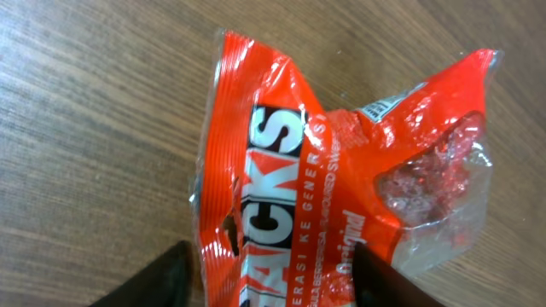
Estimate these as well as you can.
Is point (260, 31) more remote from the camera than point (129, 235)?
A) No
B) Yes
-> B
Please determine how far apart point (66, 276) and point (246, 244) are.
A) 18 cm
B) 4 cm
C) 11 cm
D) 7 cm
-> D
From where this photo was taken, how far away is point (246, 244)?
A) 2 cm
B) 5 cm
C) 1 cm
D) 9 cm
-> D
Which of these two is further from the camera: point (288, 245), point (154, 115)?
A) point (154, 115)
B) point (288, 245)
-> A
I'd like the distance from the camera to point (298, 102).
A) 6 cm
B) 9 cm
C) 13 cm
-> B
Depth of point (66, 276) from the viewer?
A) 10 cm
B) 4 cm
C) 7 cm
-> A
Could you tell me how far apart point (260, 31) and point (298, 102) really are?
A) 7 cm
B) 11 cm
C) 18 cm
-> A
